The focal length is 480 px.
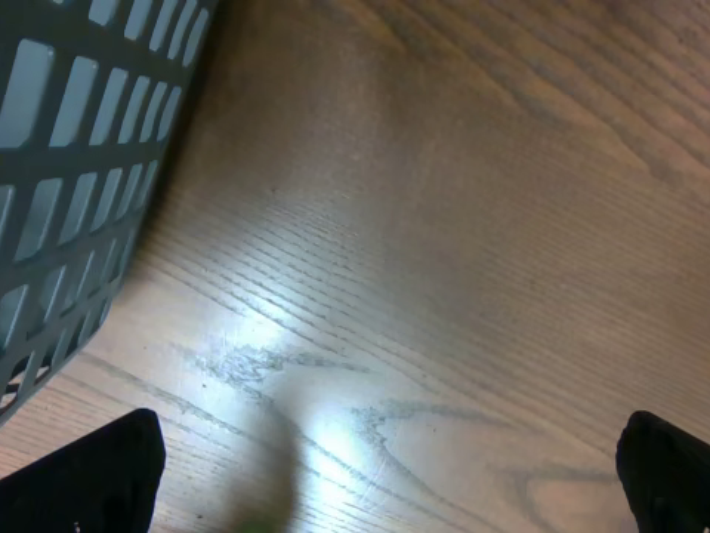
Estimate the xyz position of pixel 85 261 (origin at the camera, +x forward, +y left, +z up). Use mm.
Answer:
(204, 110, 2)

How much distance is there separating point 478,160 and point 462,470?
20.9 cm

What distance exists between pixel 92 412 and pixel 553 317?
307mm

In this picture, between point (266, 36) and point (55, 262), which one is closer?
point (55, 262)

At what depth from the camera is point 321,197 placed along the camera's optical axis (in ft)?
0.944

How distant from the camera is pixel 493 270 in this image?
0.965ft

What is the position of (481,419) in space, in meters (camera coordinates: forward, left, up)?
(0.318, -0.085, -0.103)

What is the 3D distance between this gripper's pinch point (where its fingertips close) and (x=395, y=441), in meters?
0.244

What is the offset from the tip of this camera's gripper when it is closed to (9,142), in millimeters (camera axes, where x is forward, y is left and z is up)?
(27, 90, 64)

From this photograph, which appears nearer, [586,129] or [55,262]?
[55,262]

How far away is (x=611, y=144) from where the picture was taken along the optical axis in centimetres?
27.5

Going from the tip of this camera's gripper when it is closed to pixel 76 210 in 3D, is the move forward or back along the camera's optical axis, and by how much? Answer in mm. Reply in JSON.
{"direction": "forward", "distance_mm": 79}

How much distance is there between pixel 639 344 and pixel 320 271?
0.701 feet

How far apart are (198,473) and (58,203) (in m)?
0.238

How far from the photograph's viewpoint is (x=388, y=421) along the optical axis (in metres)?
0.320

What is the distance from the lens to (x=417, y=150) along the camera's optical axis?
0.280 m

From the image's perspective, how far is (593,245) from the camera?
0.946 ft

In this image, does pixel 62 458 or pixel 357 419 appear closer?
pixel 62 458

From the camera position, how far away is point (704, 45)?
261 millimetres

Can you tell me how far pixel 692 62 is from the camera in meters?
0.263

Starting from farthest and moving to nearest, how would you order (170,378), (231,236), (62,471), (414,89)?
(170,378) → (231,236) → (414,89) → (62,471)

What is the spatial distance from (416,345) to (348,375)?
48mm

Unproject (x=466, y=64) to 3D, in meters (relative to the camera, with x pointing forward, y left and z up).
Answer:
(0.268, -0.064, 0.115)

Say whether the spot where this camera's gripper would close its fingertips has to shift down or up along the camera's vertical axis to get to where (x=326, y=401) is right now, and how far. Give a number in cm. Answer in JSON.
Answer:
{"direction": "down", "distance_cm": 5.5}

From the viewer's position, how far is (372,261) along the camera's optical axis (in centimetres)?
29.6

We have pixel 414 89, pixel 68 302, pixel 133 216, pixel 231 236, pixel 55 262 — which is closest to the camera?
pixel 55 262

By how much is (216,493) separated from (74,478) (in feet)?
0.960
